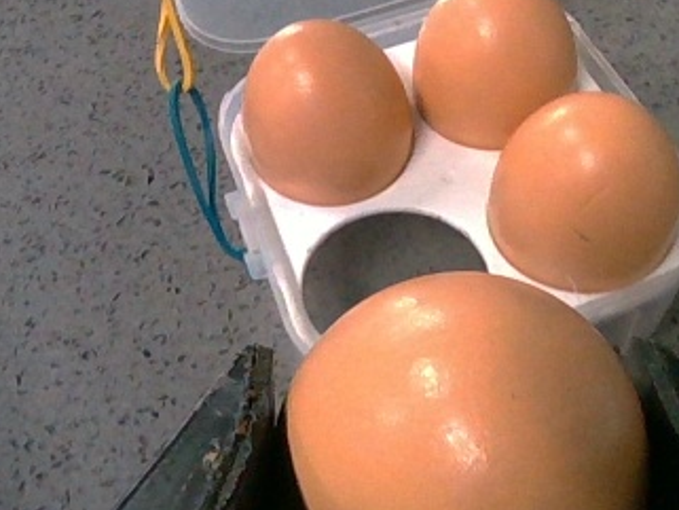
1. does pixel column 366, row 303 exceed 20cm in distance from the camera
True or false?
false
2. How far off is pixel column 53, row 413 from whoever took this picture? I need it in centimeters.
Maybe 21.4cm.
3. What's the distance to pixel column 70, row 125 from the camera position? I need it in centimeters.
I'd say 26.9cm.
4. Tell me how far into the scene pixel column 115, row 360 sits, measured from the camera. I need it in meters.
Close to 0.220m.
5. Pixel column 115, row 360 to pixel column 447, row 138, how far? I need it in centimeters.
About 10.2cm apart.
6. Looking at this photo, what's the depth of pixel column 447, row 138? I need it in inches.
I'd say 8.4in.
